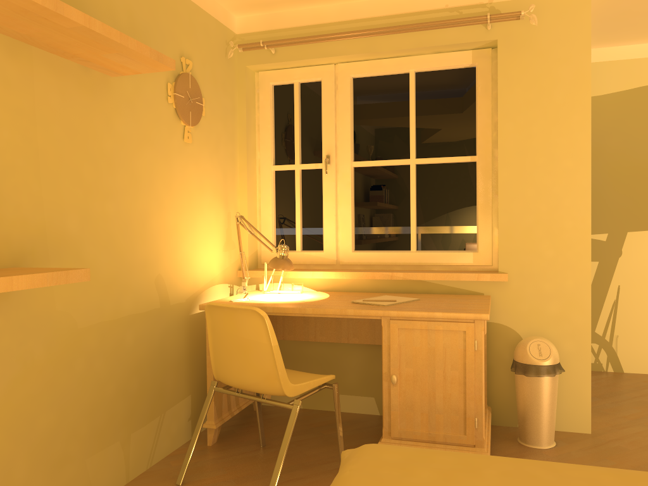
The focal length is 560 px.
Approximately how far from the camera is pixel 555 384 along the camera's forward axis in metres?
2.75

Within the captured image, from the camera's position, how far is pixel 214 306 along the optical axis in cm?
236

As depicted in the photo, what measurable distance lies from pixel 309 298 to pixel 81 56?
1.59 metres

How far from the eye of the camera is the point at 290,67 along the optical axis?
3.50m

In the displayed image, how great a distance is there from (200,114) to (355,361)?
5.43 ft

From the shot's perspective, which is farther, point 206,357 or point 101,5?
point 206,357

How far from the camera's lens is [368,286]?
327 cm

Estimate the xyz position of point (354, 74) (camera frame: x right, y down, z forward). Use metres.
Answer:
(0.19, -1.02, 3.39)

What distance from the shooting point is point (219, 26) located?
10.7 ft

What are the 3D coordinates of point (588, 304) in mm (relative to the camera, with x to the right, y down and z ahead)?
(1381, 322, 2927)

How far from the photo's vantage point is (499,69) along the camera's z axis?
9.92 feet

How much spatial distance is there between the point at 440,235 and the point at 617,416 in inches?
56.5

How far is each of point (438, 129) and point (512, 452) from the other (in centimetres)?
178

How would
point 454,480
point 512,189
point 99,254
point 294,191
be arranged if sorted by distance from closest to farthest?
1. point 454,480
2. point 99,254
3. point 512,189
4. point 294,191

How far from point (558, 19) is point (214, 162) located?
200cm

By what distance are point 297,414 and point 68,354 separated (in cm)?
90

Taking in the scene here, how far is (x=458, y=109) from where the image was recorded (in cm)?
324

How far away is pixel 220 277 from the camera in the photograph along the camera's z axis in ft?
10.7

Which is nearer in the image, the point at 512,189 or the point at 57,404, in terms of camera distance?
the point at 57,404

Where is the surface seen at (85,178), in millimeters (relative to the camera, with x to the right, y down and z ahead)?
(-929, -253, 2189)

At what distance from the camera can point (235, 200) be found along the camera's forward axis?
3438 millimetres

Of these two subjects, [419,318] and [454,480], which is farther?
[419,318]

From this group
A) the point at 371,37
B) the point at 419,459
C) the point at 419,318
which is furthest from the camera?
the point at 371,37
